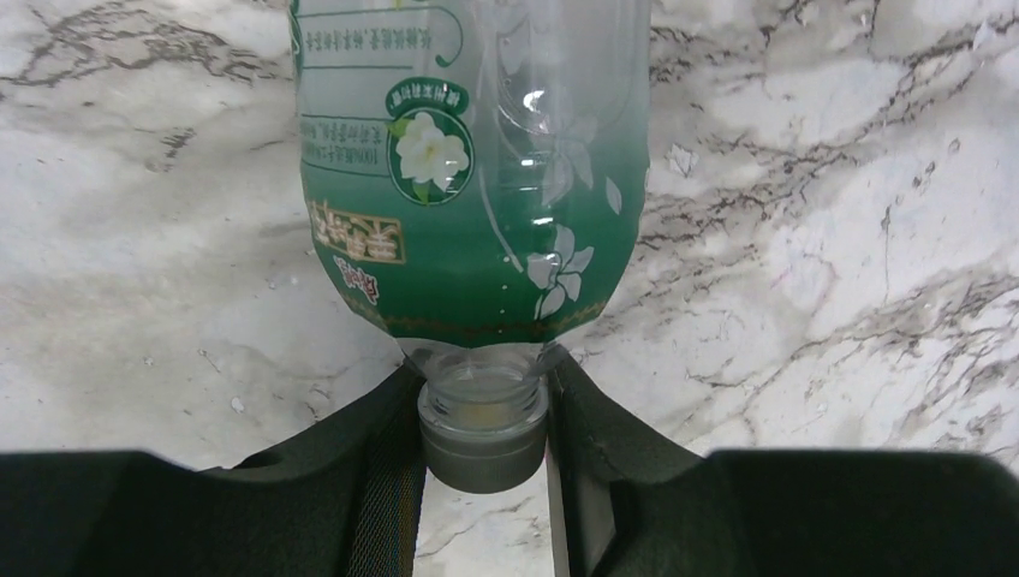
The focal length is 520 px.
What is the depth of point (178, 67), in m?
0.108
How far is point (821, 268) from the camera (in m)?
0.193
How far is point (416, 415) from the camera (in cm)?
11.0
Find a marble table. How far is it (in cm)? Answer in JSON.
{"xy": [841, 242], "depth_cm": 19.2}
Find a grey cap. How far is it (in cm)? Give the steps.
Location: (483, 446)
Edge pixels: (428, 465), (546, 431)
Size in the image = √((546 − 428)² + (465 − 431)²) = 123 px
Physical size ≈ 2.7 cm
Depth = focal length × physical size / size in the image = 520 × 2.7 / 123 = 11.4 cm
